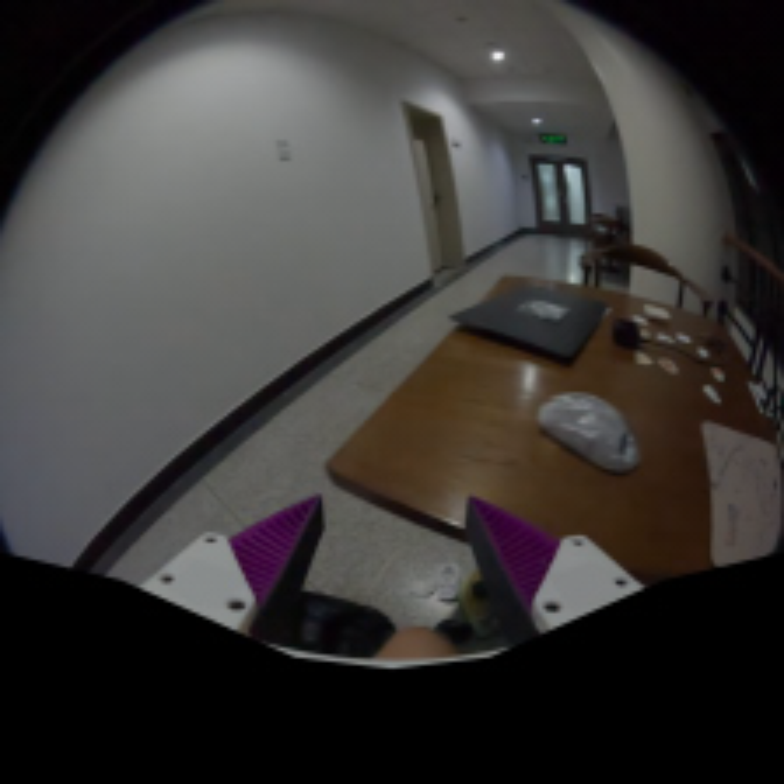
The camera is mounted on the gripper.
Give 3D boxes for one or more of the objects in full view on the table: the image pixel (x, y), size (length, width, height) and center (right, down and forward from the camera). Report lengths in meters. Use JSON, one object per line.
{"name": "clear plastic bag", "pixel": [586, 425], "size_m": [0.119, 0.066, 0.031], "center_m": [0.208, 0.043, 0.262]}

